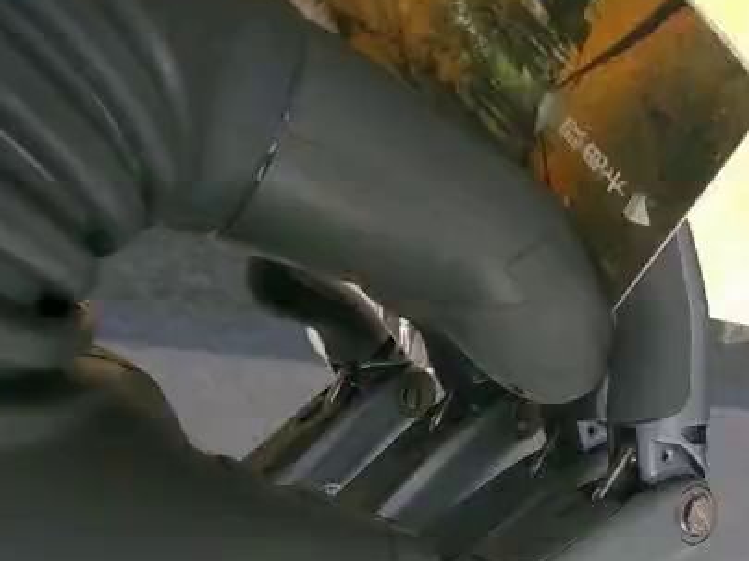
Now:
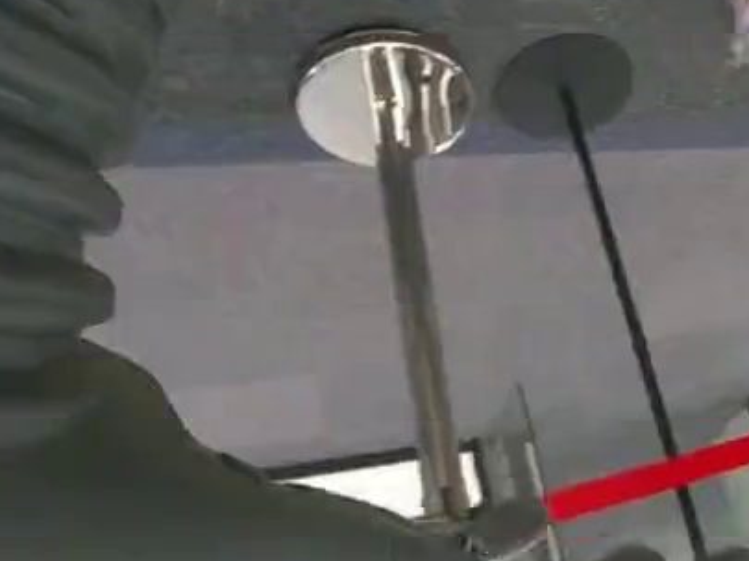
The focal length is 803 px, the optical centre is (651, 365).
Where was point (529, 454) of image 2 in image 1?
out of view
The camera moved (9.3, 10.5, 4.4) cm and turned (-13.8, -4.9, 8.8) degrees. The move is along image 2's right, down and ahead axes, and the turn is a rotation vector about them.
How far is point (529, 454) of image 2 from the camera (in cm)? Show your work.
In image 1: out of view, so can't triangulate
Depth by eye ≈ 335.9 cm
